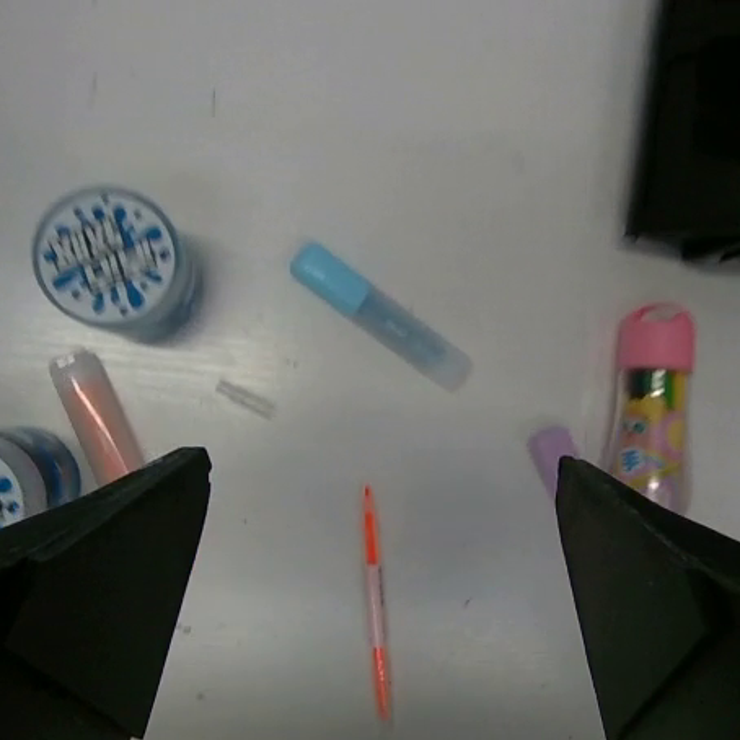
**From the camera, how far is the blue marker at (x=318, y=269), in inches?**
Its depth is about 13.9 in.

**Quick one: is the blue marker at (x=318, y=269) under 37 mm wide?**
yes

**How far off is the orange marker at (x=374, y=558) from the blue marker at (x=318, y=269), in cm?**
Estimated: 16.7 cm.

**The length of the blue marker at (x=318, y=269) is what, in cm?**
I make the blue marker at (x=318, y=269) about 11.8 cm.

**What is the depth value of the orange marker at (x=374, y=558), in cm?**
Around 37.2 cm.

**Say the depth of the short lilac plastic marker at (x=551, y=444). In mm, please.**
Roughly 377 mm from the viewpoint.

